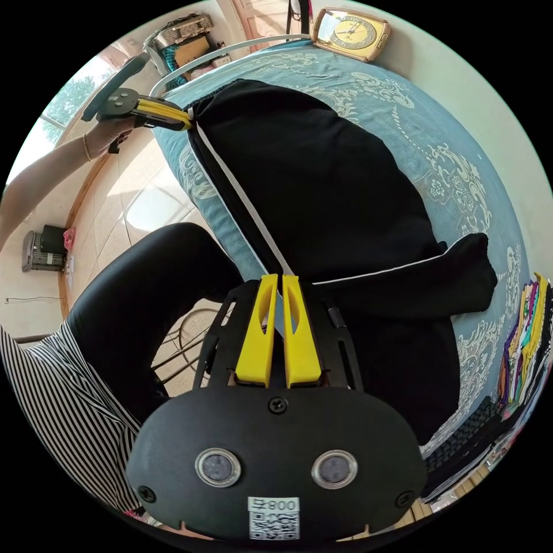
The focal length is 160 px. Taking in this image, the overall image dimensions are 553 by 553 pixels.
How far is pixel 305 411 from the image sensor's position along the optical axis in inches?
1.69

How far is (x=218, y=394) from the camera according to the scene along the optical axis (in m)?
0.046

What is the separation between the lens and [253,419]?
4.1 centimetres
